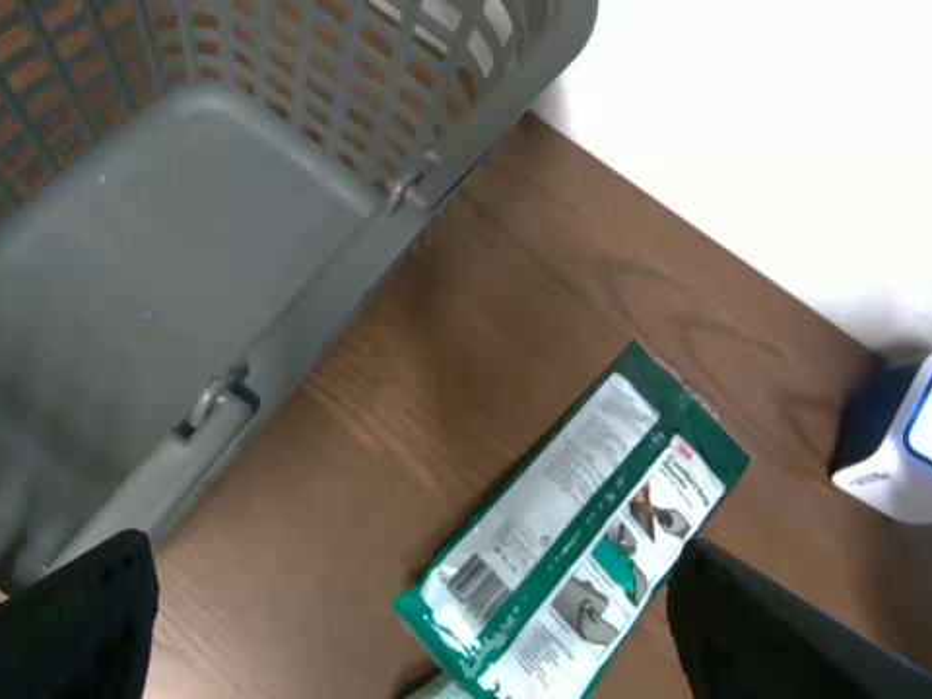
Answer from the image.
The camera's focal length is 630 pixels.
Compared with the green packet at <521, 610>, is the basket at <115, 284> down or up in the picture? Answer: Up
Relative to the green packet, is the basket at <115, 284> on the left or the right in the image? Answer: Left
